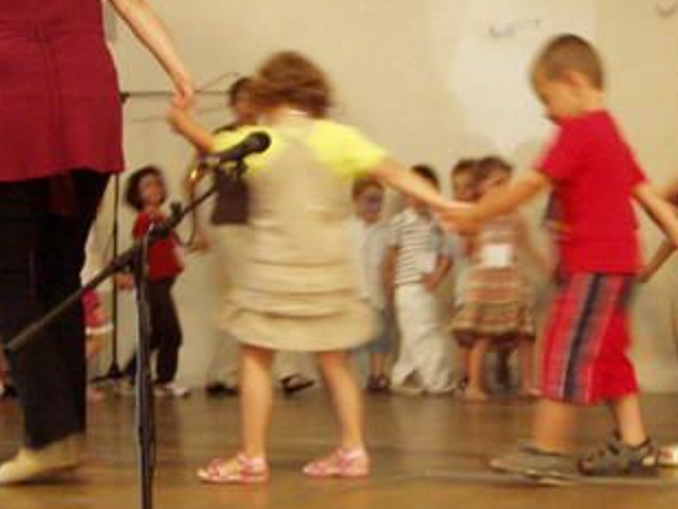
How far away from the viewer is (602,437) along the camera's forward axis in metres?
5.25

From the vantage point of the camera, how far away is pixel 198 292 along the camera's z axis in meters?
11.2

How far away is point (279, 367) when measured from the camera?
10.3 meters

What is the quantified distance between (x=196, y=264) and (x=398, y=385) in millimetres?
2608

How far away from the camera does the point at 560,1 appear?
30.0 feet

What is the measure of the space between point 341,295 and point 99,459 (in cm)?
129

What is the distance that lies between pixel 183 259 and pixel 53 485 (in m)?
7.06

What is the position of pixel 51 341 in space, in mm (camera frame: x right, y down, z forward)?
(-769, 232, 4001)

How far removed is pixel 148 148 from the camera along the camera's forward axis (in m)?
11.4

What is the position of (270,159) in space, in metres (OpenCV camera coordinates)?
(-0.18, -0.26, 4.03)

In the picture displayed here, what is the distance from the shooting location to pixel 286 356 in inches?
406

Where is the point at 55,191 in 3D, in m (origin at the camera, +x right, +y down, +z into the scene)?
(-0.74, -0.16, 3.90)

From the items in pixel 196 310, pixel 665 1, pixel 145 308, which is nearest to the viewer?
pixel 145 308

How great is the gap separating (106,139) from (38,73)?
244 millimetres

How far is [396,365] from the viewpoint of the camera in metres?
9.35

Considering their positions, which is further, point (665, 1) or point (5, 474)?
point (665, 1)

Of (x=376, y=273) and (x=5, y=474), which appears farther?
(x=376, y=273)

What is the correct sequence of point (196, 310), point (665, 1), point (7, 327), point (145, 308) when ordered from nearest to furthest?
1. point (145, 308)
2. point (7, 327)
3. point (665, 1)
4. point (196, 310)

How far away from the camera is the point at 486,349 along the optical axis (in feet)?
27.8

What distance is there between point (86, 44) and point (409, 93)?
20.0ft

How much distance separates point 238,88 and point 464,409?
3164 millimetres

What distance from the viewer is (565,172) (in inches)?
155

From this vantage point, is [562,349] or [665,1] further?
[665,1]
